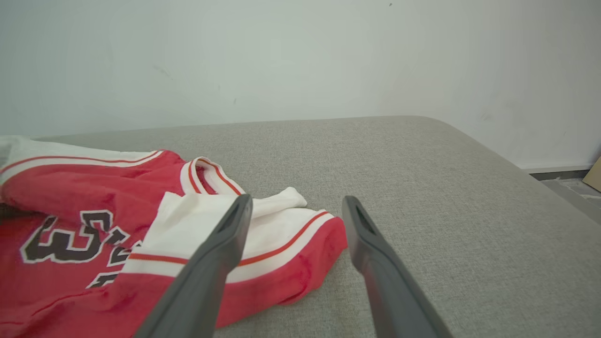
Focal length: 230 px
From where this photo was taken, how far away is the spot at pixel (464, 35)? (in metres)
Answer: I'd say 0.549 metres.
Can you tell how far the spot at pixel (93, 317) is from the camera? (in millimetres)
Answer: Around 135 millimetres.
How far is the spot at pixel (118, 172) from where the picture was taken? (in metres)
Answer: Maybe 0.230 metres.
